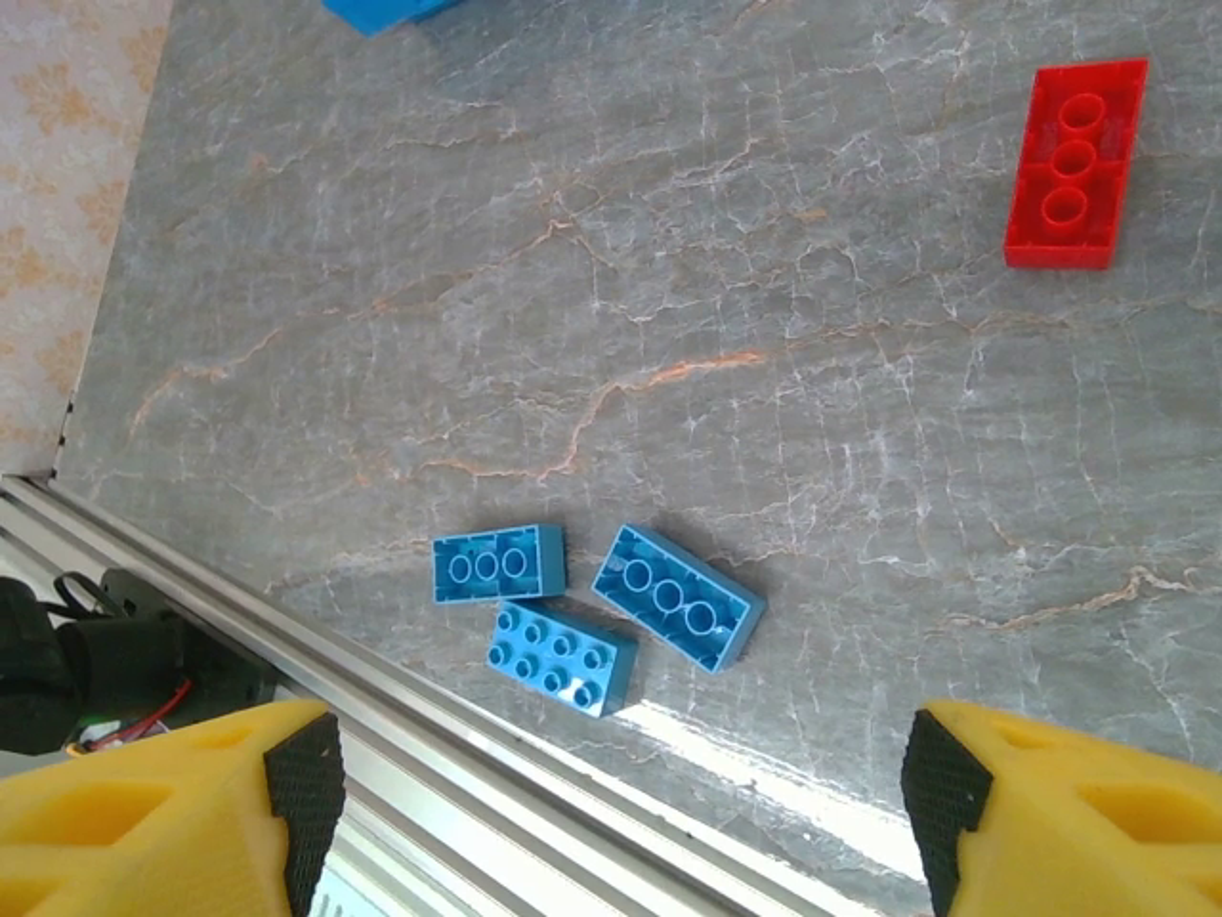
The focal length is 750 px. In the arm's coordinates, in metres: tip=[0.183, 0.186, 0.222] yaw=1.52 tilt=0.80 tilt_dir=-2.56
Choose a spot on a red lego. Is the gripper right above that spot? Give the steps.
Red lego: pixel (1075, 157)
Where the gripper would land: (919, 627)
Gap right in the picture ~ 0.062 m
Gap up in the picture ~ 0.155 m
Picture right, in the arm's axes = (cos(yaw), sin(yaw)) = (cos(1.52), sin(1.52)) = (0.051, 0.999)
Picture up, in the arm's axes = (-sin(yaw), cos(yaw)) = (-0.999, 0.051)
Move = gap right * picture right + gap up * picture up = 0.062 * (0.051, 0.999) + 0.155 * (-0.999, 0.051) = (-0.152, 0.070) m
Target = tip + move = (0.183, 0.186) + (-0.152, 0.070) = (0.031, 0.256) m
Length of the move = sqrt((-0.152)**2 + 0.070**2) = 0.167 m
Lined up (within 0.02 m)? 0.167 >= 0.02, so no
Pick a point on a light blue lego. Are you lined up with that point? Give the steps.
Light blue lego: pixel (506, 562)
Where the gripper would land: (919, 627)
Gap right in the picture ~ -0.172 m
Gap up in the picture ~ 0.024 m
Picture right, in the arm's axes = (cos(yaw), sin(yaw)) = (cos(1.52), sin(1.52)) = (0.051, 0.999)
Picture up, in the arm's axes = (-sin(yaw), cos(yaw)) = (-0.999, 0.051)
Move = gap right * picture right + gap up * picture up = -0.172 * (0.051, 0.999) + 0.024 * (-0.999, 0.051) = (-0.033, -0.171) m
Target = tip + move = (0.183, 0.186) + (-0.033, -0.171) = (0.150, 0.015) m
Length of the move = sqrt((-0.033)**2 + (-0.171)**2) = 0.174 m
Lined up (within 0.02 m)? 0.174 >= 0.02, so no
